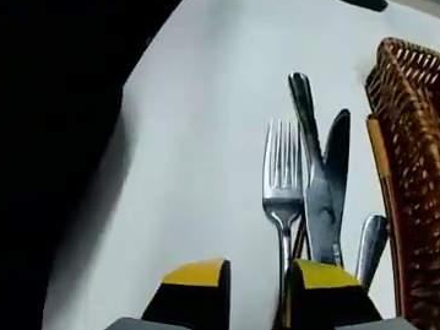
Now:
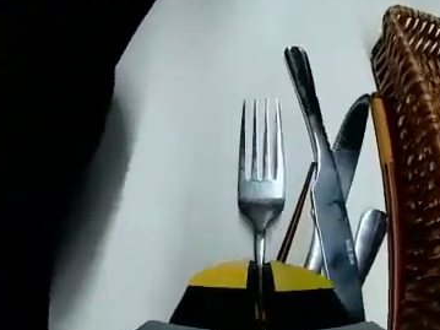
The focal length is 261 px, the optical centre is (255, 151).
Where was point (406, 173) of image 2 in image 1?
[402, 183]
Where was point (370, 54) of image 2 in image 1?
[365, 82]
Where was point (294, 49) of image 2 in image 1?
[296, 75]
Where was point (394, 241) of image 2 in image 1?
[396, 242]
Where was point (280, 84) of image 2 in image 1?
[284, 105]
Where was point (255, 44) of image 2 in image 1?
[260, 69]
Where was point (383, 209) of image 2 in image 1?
[383, 215]
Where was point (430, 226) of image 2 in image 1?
[430, 224]
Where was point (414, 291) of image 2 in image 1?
[420, 286]
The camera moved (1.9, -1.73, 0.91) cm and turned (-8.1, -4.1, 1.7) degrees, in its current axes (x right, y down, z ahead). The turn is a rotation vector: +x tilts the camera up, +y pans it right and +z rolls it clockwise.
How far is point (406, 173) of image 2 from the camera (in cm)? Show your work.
Same point in image 1: (402, 183)
Lens distortion: too large to triangulate
Depth by eye ≈ 14.3 cm
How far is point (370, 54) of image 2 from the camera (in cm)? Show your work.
Same point in image 1: (365, 82)
Lens distortion: too large to triangulate
Depth by eye ≈ 21.5 cm
